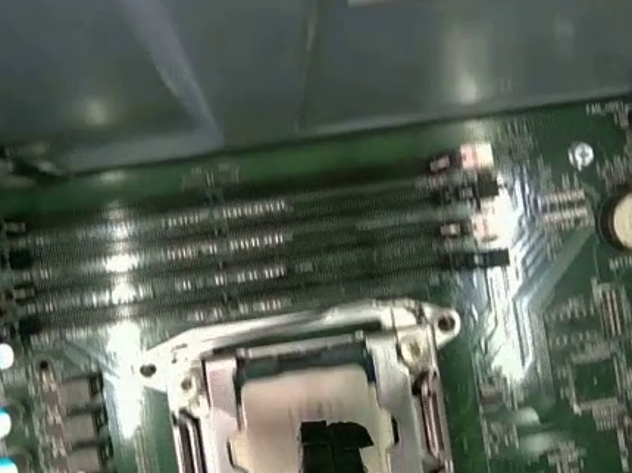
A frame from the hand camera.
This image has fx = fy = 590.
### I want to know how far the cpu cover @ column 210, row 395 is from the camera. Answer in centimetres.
approximately 17.5cm

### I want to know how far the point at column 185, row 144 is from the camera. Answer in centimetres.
approximately 17.3cm

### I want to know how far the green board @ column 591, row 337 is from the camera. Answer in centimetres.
approximately 19.0cm

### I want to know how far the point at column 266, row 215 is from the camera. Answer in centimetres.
approximately 18.1cm

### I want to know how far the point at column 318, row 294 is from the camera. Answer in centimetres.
approximately 18.2cm

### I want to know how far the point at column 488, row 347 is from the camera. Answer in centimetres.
approximately 18.7cm

